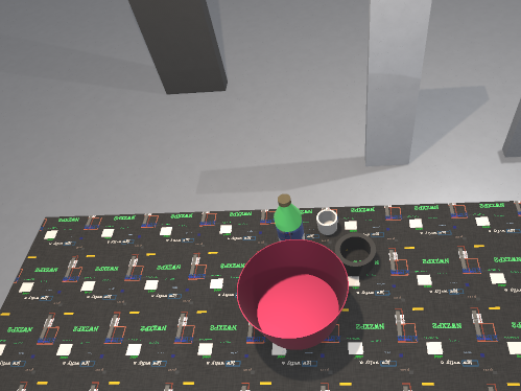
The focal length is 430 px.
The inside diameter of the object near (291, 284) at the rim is 241 millimetres.
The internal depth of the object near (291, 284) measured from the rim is 116 millimetres.
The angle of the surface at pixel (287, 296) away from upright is 90 degrees.
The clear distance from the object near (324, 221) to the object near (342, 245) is 49 millimetres.
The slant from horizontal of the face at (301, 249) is 79 degrees.
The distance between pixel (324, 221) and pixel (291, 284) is 215 millimetres.
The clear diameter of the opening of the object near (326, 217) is 46 millimetres.
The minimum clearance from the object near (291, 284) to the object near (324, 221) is 121 millimetres.
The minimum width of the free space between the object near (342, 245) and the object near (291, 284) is 42 millimetres.
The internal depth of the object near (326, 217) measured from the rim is 40 millimetres.
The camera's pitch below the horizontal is 47 degrees.
